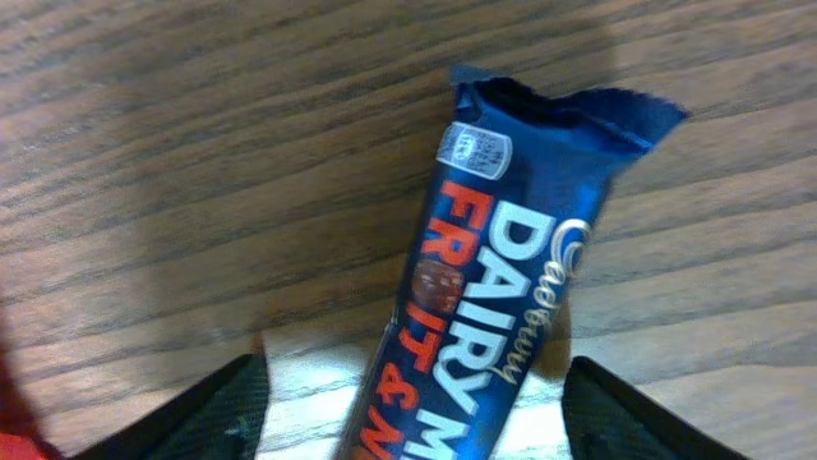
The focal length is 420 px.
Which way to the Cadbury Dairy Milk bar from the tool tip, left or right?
right
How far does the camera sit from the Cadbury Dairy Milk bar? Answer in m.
0.07 metres
